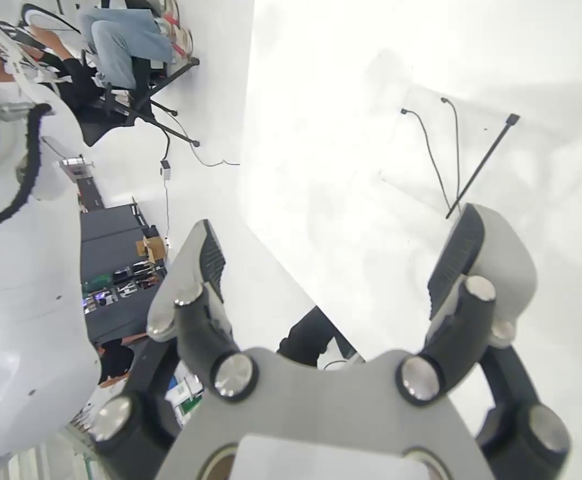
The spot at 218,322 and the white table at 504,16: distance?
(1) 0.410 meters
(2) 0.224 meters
2

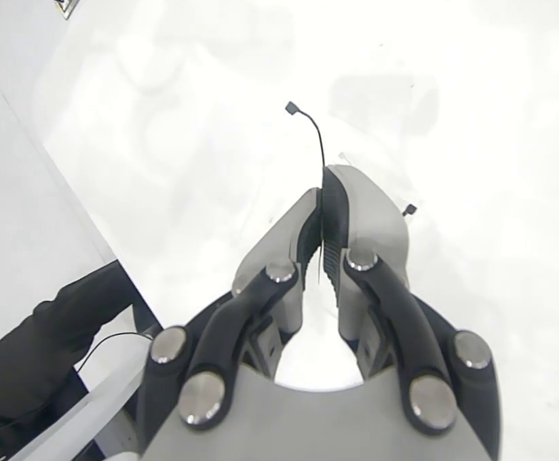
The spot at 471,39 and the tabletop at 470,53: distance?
0.008 meters.

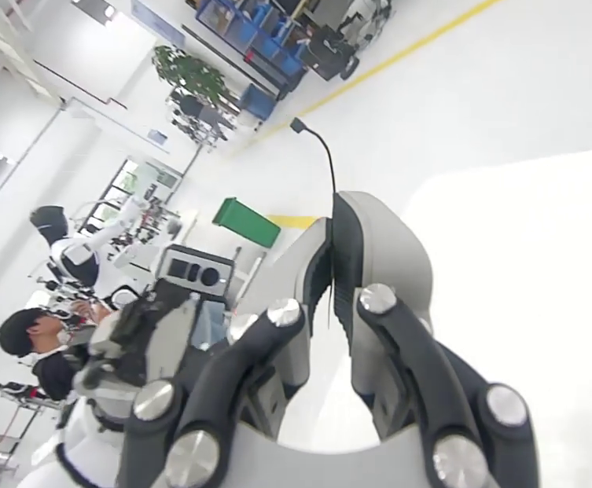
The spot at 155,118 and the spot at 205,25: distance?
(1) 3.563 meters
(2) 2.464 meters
2

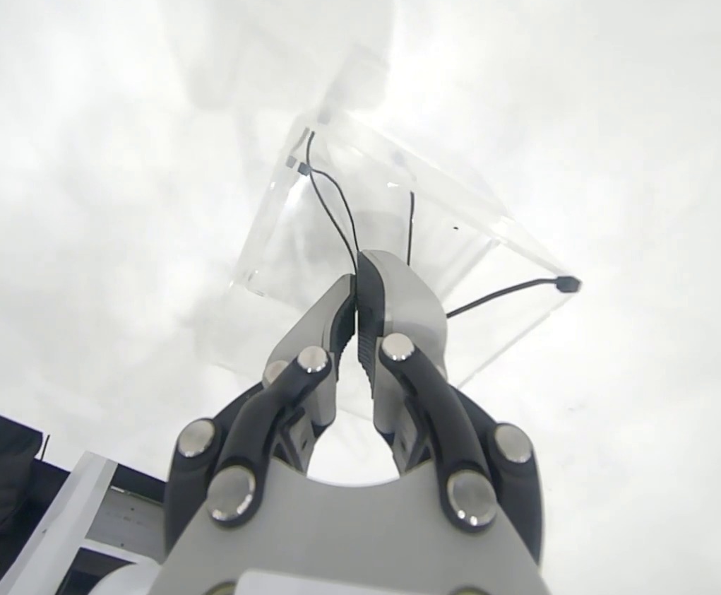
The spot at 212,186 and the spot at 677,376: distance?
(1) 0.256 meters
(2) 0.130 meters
1

